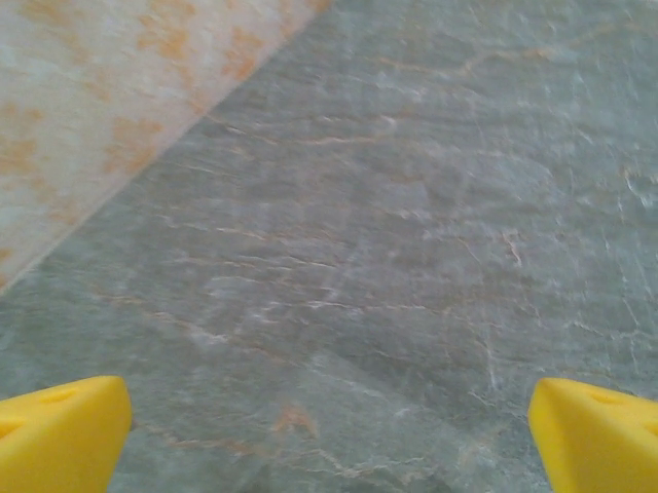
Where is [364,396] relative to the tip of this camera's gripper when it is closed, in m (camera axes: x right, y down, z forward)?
(0.016, 0.030, 0.081)

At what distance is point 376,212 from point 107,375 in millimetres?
159

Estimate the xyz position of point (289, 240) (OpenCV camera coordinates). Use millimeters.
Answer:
(-19, -4, 223)

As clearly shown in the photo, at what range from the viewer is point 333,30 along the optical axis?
342 mm

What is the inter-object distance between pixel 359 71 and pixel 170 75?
148 mm

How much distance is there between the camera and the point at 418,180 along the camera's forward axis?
241mm

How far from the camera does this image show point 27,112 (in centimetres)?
23.8

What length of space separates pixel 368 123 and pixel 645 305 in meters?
0.184

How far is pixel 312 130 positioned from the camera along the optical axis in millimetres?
271

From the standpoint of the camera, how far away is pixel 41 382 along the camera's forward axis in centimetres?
18.7

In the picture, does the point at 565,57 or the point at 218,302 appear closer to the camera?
the point at 218,302

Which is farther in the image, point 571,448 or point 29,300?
point 29,300

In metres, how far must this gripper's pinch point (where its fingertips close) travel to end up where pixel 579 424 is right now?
0.051

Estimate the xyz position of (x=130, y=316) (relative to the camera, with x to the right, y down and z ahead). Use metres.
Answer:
(-0.098, 0.035, 0.203)

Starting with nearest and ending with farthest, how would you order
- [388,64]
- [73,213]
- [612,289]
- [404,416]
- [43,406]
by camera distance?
[43,406] < [404,416] < [612,289] < [73,213] < [388,64]

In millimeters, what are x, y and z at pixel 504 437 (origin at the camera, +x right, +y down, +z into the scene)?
(73, 77, 162)

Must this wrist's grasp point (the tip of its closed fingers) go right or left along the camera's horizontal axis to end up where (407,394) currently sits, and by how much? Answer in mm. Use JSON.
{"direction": "right", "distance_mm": 35}

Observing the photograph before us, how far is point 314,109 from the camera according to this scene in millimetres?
285

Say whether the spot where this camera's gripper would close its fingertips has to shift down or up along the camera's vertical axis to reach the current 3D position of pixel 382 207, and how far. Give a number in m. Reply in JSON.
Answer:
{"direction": "up", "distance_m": 0.057}

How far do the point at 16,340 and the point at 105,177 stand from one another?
0.141 metres

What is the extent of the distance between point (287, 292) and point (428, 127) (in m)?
0.147

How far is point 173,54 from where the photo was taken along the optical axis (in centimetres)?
31.0

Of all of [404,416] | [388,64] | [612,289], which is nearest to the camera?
[404,416]

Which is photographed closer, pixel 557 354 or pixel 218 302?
pixel 557 354

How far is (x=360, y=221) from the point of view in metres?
0.227

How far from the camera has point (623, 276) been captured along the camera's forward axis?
0.198 metres

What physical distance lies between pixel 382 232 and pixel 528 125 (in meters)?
0.130
